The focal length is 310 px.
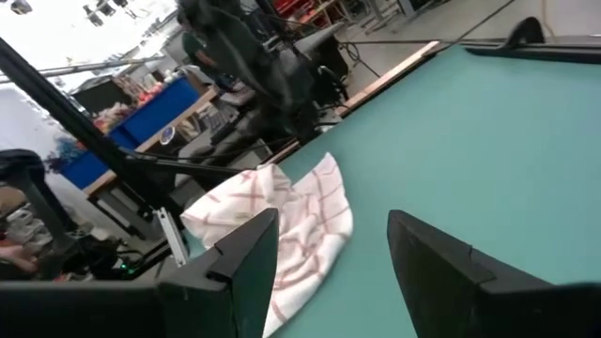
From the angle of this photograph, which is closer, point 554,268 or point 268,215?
point 268,215

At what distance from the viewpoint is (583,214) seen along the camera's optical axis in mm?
256

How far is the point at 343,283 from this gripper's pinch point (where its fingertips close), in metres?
0.26

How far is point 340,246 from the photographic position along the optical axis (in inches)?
14.80

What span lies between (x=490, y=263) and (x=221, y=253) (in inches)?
2.39

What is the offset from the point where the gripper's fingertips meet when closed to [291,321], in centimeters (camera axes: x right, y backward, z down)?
(-2.3, -23.4, 15.2)

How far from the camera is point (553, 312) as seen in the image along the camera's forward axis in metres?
0.04

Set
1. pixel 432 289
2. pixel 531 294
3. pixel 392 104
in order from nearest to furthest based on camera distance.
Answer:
1. pixel 531 294
2. pixel 432 289
3. pixel 392 104

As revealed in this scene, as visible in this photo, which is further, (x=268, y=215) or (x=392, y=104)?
(x=392, y=104)

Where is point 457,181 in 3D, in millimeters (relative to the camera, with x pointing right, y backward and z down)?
(186, -363, 13)

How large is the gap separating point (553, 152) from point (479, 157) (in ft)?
0.24

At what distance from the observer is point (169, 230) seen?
2.075 ft

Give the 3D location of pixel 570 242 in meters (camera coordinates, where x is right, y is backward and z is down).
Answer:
(0.218, -0.246, 0.059)

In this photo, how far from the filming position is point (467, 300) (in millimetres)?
63

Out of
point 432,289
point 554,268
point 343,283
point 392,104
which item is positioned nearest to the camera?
point 432,289

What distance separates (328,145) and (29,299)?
0.60 meters

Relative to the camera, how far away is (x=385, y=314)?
287 millimetres

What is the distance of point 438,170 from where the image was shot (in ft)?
1.30

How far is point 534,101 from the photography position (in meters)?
0.40

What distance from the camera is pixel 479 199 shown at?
12.87 inches

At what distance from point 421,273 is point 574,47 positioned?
0.51 meters

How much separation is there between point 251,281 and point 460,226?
0.30m

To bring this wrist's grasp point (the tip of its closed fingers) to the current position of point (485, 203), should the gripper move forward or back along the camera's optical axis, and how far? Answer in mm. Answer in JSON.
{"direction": "forward", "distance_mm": 209}

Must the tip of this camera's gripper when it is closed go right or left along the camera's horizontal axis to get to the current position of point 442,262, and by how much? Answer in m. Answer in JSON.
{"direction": "right", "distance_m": 0.022}

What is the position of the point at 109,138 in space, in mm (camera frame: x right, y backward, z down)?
(-367, -575, -61)

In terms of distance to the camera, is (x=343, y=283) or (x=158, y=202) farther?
(x=158, y=202)

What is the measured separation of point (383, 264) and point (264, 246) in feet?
0.93
